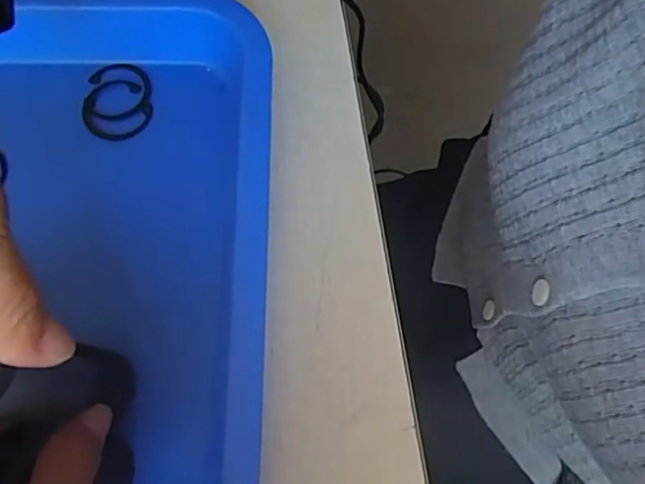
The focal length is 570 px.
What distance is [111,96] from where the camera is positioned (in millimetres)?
305

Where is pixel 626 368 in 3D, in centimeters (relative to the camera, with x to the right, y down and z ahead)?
(11.1, 4.6, 20.7)

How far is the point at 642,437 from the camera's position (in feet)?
0.66

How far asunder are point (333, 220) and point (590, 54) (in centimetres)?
13.4

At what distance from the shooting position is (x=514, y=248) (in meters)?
0.26

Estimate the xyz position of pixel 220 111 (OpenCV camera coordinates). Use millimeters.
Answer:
(-55, -70, 306)

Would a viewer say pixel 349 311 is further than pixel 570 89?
Yes

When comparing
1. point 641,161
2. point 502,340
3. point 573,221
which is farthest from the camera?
point 502,340

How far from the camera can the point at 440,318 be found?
37.7cm

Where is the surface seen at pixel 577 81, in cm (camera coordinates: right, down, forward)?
(9.3, -5.9, 20.8)

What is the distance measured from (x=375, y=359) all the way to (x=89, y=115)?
0.642 feet

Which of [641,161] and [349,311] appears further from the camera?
[349,311]

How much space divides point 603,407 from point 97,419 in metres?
0.19

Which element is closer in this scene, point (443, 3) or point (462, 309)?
point (462, 309)

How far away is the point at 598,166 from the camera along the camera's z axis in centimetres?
20.9

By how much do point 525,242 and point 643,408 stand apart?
7.9 centimetres

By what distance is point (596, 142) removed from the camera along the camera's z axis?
0.21 meters

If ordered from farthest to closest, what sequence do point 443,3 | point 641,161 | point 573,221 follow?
point 443,3
point 573,221
point 641,161

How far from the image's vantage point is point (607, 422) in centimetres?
21.4

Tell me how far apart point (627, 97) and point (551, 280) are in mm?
76

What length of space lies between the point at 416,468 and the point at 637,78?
0.576 feet

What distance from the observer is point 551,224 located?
0.753 ft

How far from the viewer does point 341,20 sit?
12.96 inches
